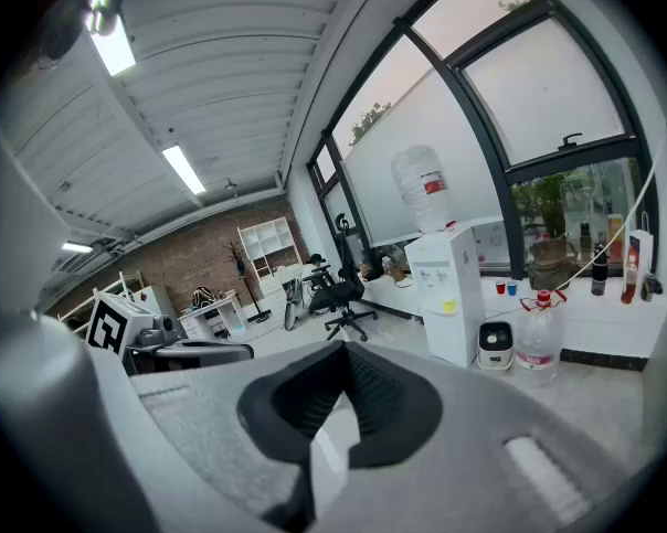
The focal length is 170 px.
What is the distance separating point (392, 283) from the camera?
68.39 inches

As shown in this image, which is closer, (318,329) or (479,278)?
(479,278)

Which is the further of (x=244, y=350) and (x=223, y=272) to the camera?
(x=223, y=272)

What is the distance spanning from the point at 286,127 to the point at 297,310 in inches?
114.13

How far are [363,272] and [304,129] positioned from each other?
225.4 cm

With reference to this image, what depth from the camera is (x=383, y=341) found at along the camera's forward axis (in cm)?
145.3

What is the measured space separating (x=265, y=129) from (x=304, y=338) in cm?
299.1

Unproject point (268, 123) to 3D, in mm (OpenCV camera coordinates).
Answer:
(-937, -2013, 1838)

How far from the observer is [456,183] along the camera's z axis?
0.98 meters

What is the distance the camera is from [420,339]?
4.161 ft

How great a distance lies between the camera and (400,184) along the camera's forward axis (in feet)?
2.67

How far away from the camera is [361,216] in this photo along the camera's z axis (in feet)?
7.27

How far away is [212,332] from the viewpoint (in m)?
3.01

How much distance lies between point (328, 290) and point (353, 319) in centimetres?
63.5

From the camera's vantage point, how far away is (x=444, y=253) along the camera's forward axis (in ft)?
2.33

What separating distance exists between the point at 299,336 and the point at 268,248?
211.8 cm

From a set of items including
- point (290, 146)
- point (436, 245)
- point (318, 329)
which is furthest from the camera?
point (290, 146)

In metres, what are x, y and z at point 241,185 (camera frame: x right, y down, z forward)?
(-2.037, -1.749, 3.204)

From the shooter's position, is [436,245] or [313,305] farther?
[313,305]

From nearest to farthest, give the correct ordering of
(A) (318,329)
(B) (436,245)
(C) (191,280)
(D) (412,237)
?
(B) (436,245) → (D) (412,237) → (A) (318,329) → (C) (191,280)

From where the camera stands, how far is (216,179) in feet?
8.28

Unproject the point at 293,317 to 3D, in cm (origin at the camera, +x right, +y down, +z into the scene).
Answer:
(-62.2, 78.2, 249.4)

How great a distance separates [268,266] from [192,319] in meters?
1.86
